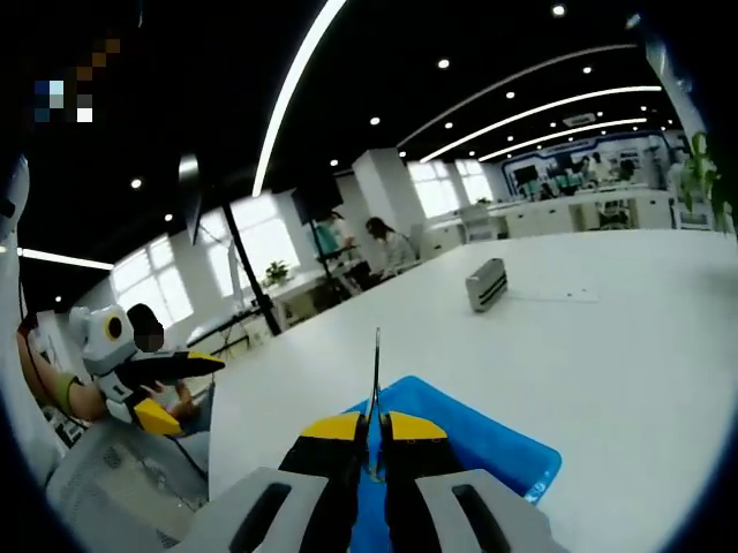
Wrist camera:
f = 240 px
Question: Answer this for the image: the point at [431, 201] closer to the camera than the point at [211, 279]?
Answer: No

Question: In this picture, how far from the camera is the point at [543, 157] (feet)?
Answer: About 12.3 feet

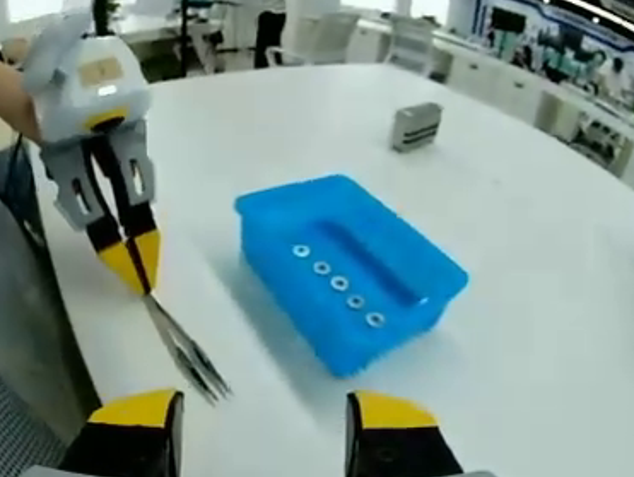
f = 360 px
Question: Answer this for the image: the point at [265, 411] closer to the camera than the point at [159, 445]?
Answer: No

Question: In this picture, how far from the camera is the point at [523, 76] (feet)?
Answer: About 7.0 feet

